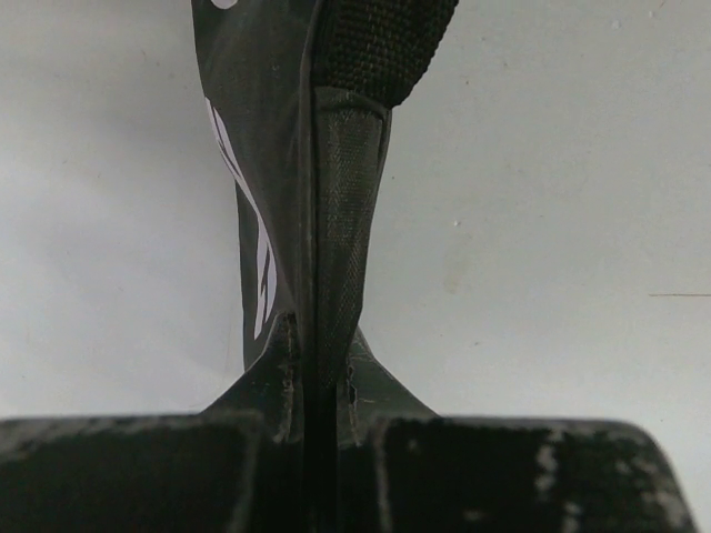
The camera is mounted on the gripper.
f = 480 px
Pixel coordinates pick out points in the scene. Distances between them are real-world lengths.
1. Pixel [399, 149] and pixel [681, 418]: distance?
19.6 cm
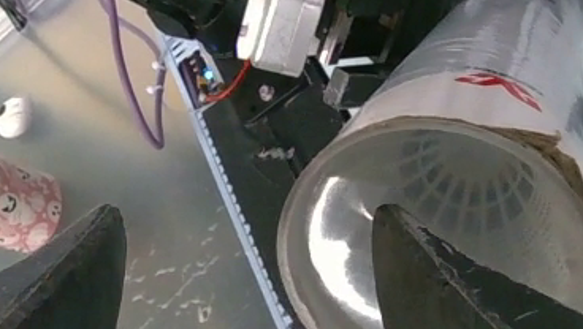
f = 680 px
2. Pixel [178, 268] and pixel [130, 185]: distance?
11.0 cm
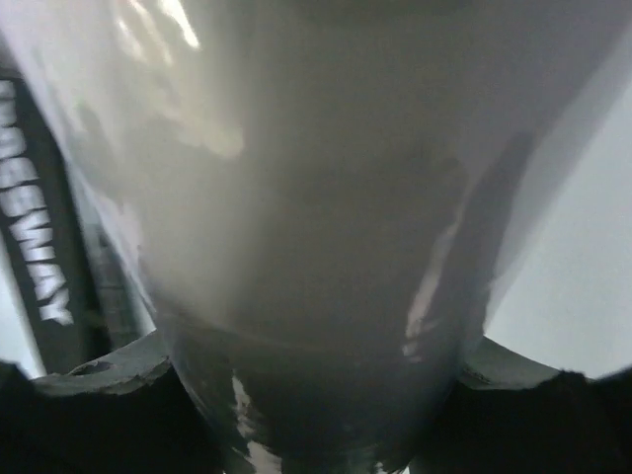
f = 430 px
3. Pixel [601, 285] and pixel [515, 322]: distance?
5.8 cm
